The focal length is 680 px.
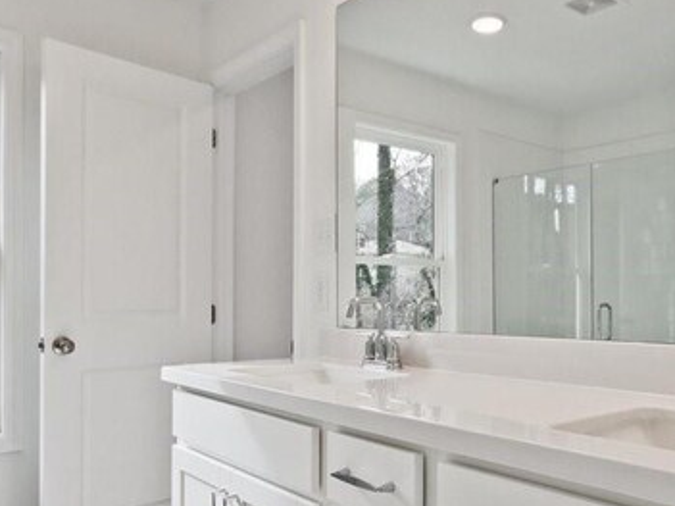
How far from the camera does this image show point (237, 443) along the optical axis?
1606mm

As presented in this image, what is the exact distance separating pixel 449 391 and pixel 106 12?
90.1 inches

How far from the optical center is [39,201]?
273cm

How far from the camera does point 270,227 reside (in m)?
3.36

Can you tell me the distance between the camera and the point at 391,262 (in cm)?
207

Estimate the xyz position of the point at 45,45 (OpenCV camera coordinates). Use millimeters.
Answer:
(-1055, -756, 2537)

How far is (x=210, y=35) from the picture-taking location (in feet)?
10.2

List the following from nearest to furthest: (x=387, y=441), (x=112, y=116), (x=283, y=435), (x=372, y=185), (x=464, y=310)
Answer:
(x=387, y=441) < (x=283, y=435) < (x=464, y=310) < (x=372, y=185) < (x=112, y=116)

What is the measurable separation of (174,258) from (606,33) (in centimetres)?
196

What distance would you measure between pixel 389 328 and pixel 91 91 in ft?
4.97

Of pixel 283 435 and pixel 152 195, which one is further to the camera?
pixel 152 195

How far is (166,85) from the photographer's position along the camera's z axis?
2876mm

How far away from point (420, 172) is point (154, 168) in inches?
51.9

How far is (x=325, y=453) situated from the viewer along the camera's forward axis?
1331mm

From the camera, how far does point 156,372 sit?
9.29 feet

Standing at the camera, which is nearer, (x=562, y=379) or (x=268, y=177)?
(x=562, y=379)

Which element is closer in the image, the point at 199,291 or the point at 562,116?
the point at 562,116

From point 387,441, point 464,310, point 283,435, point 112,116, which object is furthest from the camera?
point 112,116

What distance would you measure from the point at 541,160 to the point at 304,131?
100cm

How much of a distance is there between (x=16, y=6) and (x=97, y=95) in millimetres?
475

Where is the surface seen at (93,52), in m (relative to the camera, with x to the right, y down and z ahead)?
(-0.93, -0.77, 2.66)

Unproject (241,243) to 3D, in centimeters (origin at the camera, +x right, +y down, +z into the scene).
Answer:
(-44, -5, 323)

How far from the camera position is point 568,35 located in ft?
5.25
